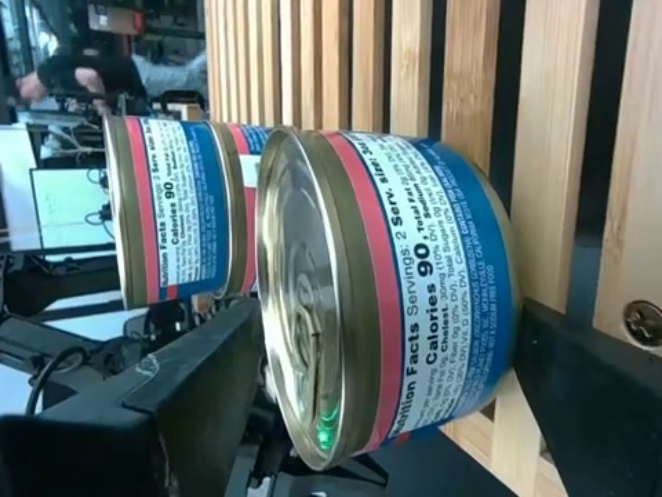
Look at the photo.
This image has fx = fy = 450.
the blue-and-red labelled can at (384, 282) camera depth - 0.09 metres
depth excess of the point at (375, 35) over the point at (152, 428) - 0.10 metres
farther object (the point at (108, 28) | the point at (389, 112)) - The point at (108, 28)
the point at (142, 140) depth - 0.18 metres
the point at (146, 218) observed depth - 0.17 metres
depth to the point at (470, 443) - 0.14 metres
